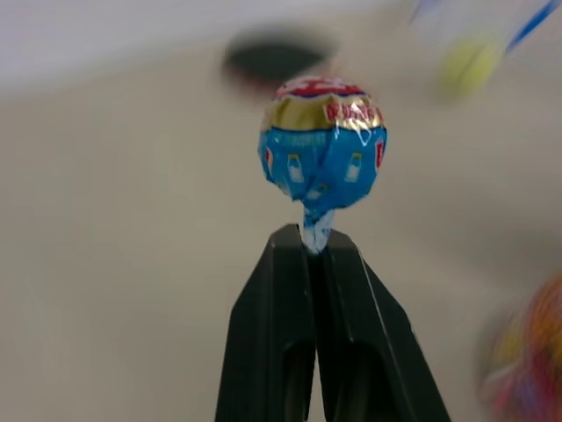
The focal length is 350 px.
Find the distance between the blue lollipop @ [324, 149] and the camera.
Answer: roughly 72 millimetres
How far back from the lens is point [324, 213]?
Answer: roughly 78 millimetres
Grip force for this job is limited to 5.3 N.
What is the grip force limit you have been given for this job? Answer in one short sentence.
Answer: The grip force limit is 5.3 N.
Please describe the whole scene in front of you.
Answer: Two dark gripper fingers grip a round lollipop in a shiny blue, gold and red wrapper. Behind it is a pale, blurry surface with a dark rounded object near the top, a yellow-green object with a blue streak at the upper right, and a colourful pink and red object at the lower right.
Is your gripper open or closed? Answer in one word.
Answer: Closed
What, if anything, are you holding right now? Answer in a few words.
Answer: A wrapped lollipop
